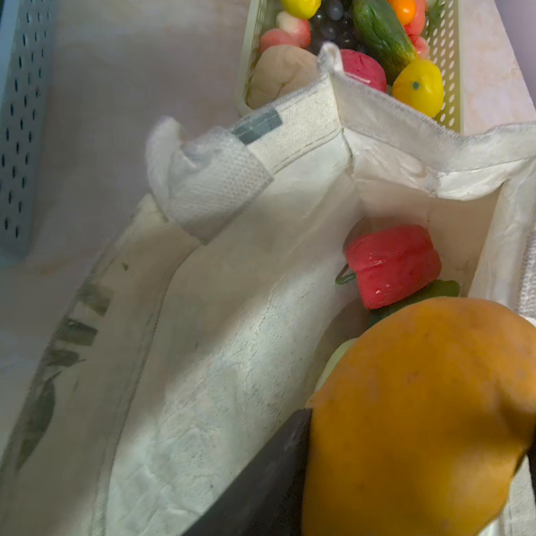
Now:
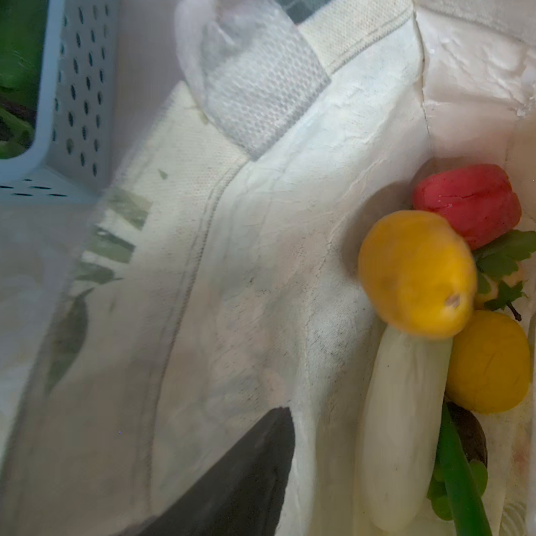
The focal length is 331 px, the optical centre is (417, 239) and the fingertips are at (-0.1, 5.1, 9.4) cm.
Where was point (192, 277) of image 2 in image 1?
[146, 351]
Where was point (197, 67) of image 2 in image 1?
[163, 184]
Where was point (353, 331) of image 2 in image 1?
[290, 381]
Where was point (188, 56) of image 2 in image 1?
[156, 176]
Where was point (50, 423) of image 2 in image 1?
[20, 495]
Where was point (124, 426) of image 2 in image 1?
[83, 490]
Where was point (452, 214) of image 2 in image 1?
[380, 270]
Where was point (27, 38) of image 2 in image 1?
out of view
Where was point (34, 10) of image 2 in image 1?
out of view
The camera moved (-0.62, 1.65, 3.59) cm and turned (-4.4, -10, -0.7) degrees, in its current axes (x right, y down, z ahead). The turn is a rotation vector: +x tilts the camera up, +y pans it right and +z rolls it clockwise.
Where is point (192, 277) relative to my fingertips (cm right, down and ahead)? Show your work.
In image 1: (146, 351)
Lens distortion: small
Without the rotation = (146, 351) rotated by (4.4, 10, 0.7) degrees = (234, 310)
Disparity in x = 234 − 192 = 42 px
Pixels from centre = 234 − 417 = -183 px
Depth = (focal length × move right − pixels from centre × move ahead) ÷ disparity = (331 × (-0.62) − (-183) × 3.59) ÷ 42 = (-205.22 − (-656.97)) ÷ 42 = 451.75 ÷ 42 = 10.8 cm
Right of the camera = (x − centre x) × depth ÷ focal length = (192 − 417) × 10.8 ÷ 331 = -7.3 cm
Down from the camera = (y − centre y) × depth ÷ focal length = (277 − 239) × 10.8 ÷ 331 = 1.2 cm
Offset = (right, down, depth) − fingertips = (-7.3, 1.2, 10.8) − (-0.1, 5.1, 9.4) = (-7.2, -3.9, 1.4) cm
Between the fingers? no
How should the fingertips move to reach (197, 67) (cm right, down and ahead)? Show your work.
In image 1: (163, 184)
Lens distortion: small
Without the rotation = (163, 184) rotated by (4.4, 10, 0.7) degrees = (243, 162)
Disparity in y = 162 − 67 = 95 px
Pixels from centre = 162 − 239 = -77 px
Depth = (focal length × move down − pixels from centre × move ahead) ÷ disparity = (331 × 1.65 − (-77) × 3.59) ÷ 95 = (546.15 − (-276.43)) ÷ 95 = 822.58 ÷ 95 = 8.7 cm
Right of the camera ≈ -5.8 cm
Down from the camera ≈ -4.2 cm
Offset = (right, down, depth) − fingertips = (-5.8, -4.2, 8.7) − (-0.1, 5.1, 9.4) = (-5.7, -9.3, -0.7) cm
Between the fingers? no
